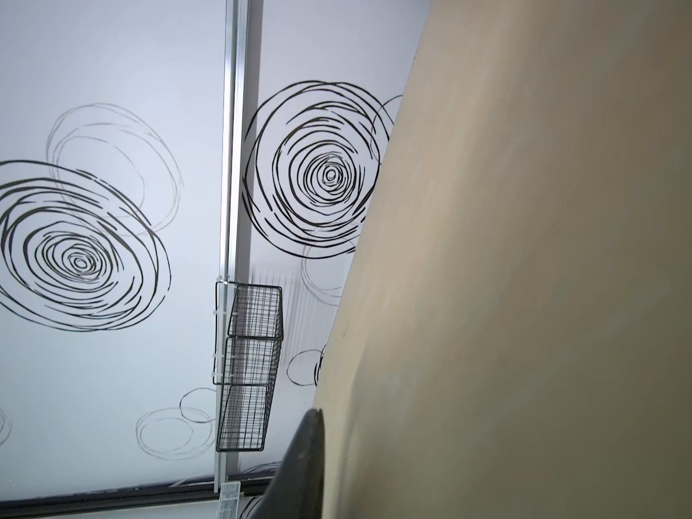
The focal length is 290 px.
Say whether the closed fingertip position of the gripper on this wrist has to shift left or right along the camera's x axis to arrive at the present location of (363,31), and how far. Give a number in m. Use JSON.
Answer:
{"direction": "right", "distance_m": 0.027}

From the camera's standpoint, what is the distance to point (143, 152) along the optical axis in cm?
48.7

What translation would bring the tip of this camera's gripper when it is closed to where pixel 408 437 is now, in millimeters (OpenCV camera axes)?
(13, -12, -28)

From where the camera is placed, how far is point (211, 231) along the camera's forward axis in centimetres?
56.2

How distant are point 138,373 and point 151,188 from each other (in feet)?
1.357

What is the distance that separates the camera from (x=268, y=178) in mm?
544

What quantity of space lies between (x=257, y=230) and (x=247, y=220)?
26 mm

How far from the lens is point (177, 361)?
26.61 inches

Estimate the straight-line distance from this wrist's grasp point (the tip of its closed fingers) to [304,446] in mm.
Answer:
24

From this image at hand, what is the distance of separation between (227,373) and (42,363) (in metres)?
0.367

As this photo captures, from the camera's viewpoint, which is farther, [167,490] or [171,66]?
[167,490]

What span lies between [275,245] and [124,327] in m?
0.356

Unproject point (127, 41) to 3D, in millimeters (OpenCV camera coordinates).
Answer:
(-317, -295, 424)

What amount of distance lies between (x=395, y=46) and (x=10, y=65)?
0.564m

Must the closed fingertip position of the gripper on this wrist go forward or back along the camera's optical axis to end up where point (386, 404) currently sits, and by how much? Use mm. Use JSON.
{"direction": "back", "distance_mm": 17}

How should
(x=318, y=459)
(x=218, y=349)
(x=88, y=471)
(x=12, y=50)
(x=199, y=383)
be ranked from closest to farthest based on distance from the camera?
(x=318, y=459), (x=12, y=50), (x=218, y=349), (x=199, y=383), (x=88, y=471)

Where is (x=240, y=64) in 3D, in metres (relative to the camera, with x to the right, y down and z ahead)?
(-0.156, -0.271, 0.434)

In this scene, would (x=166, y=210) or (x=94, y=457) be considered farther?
(x=94, y=457)

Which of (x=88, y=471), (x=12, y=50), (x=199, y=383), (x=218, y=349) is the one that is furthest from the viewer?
(x=88, y=471)

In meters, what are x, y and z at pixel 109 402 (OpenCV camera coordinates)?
(-0.553, 0.311, 0.688)

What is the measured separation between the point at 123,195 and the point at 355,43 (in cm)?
46.2

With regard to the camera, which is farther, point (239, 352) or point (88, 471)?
point (88, 471)

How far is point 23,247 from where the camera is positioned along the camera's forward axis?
0.516 meters

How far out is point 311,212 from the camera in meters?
0.588

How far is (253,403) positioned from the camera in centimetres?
77.0

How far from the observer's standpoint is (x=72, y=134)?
0.460 m

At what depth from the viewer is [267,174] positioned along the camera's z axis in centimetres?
54.1
